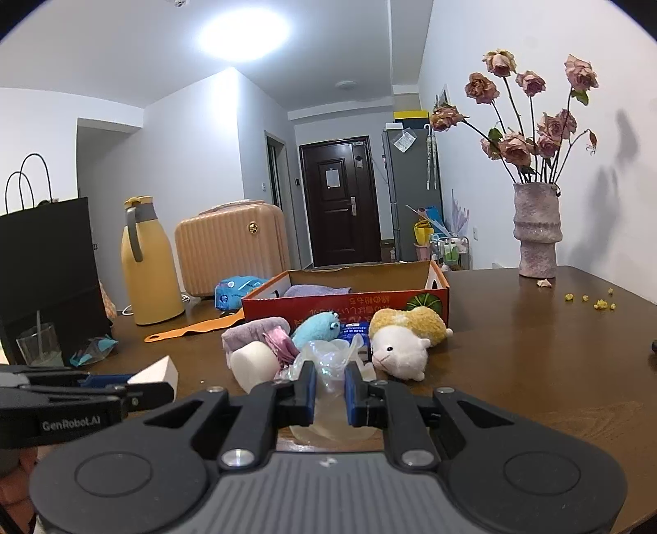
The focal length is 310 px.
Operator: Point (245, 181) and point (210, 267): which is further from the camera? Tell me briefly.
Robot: The farther one is point (245, 181).
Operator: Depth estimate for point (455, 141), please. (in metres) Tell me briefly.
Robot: Maybe 1.95 meters.
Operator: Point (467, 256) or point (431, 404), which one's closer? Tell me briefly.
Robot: Point (431, 404), I think.
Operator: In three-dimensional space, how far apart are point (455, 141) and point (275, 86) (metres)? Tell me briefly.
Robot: It comes to 2.48 meters.
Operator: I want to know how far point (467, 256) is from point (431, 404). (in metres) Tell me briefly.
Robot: It comes to 2.17 meters.
